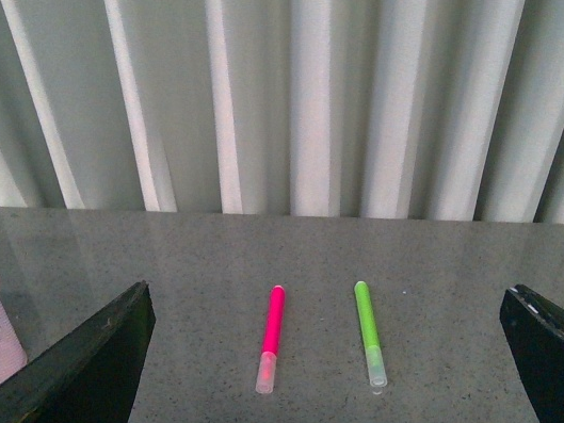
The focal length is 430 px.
[request] Give the depth of pixel column 430, row 108 relative to the camera. Give it in inches.
[reply] 23.4 inches.
[request] How far into the scene is pixel column 334, row 76, counting from the camera? Give it in inches.
[reply] 21.7 inches.
[request] Give me the depth of pixel column 180, row 245. Give it in inches.
[reply] 23.4 inches.
[request] How much distance separates the camera from pixel column 57, row 140? Give it in inches.
[reply] 23.9 inches.
[request] does pixel column 510, row 100 sit further than 9 inches away from the lens
Answer yes or no.
[reply] Yes.
[request] Given 51 inches, is pixel column 124, row 55 nearer the camera than that? Answer yes or no.
[reply] Yes.
